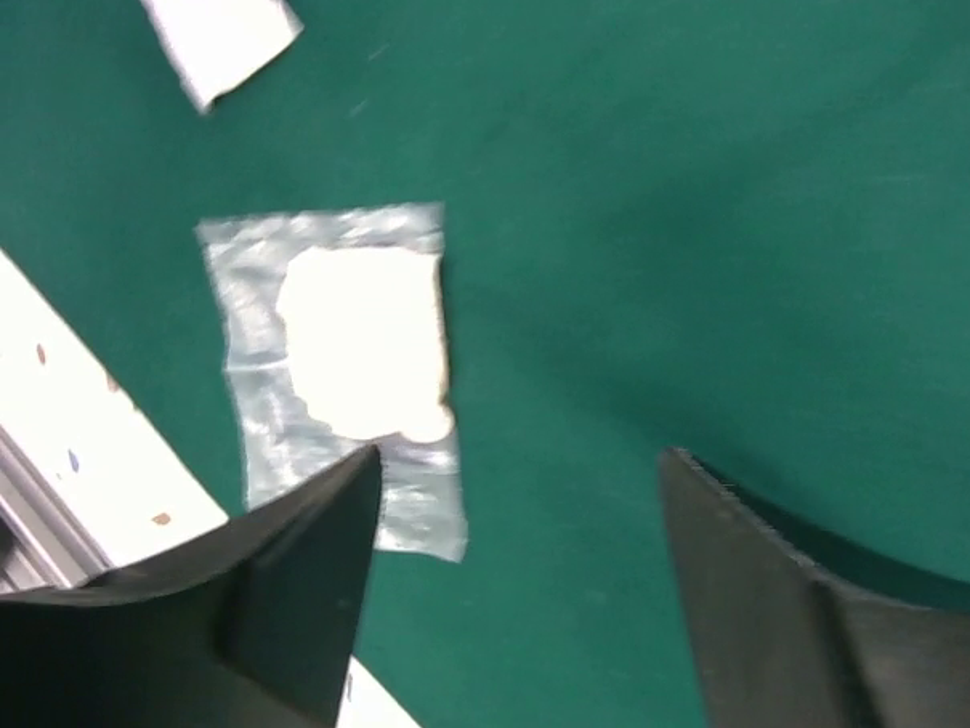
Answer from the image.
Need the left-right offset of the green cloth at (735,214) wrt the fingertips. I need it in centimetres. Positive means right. 6.2
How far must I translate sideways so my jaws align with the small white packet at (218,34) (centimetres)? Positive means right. -11.5
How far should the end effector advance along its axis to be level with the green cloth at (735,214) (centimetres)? 7.3
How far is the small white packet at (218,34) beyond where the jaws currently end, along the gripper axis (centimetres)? 17.1
